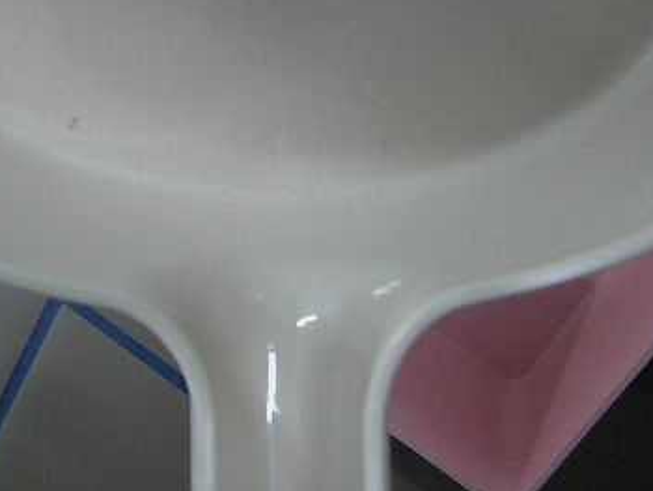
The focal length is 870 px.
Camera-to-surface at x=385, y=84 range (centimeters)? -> 17.5 cm
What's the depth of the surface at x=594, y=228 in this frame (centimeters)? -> 14.4 cm
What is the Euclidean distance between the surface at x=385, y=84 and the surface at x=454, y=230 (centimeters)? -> 3.6 cm
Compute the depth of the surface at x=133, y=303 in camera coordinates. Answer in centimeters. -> 14.5 cm
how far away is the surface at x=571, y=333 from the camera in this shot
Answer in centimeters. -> 44.5 cm
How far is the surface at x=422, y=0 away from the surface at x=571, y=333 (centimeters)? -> 30.3 cm
